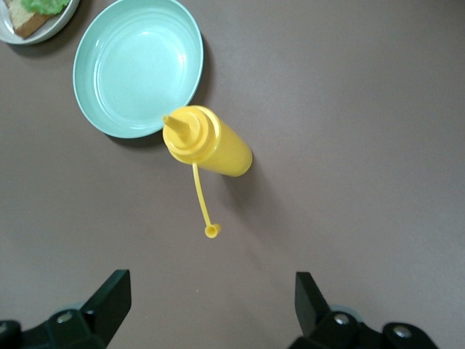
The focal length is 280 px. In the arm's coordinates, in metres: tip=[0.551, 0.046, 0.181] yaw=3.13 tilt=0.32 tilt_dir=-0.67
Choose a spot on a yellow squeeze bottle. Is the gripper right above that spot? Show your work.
Yellow squeeze bottle: pixel (197, 138)
Going straight down, the gripper lands at: (262, 235)
Offset right in the picture ~ -0.024 m
Offset up in the picture ~ 0.091 m
Picture right, in the arm's axes = (cos(yaw), sin(yaw)) = (cos(3.13), sin(3.13)) = (-1.000, 0.012)
Picture up, in the arm's axes = (-sin(yaw), cos(yaw)) = (-0.012, -1.000)
Move = offset right * picture right + offset up * picture up = -0.024 * (-1.000, 0.012) + 0.091 * (-0.012, -1.000) = (0.023, -0.091) m
New position = tip + move = (0.551, 0.046) + (0.023, -0.091) = (0.574, -0.045) m
Length of the move = sqrt(0.023**2 + (-0.091)**2) = 0.094 m
Lined up (within 0.02 m)? 0.094 >= 0.02, so no
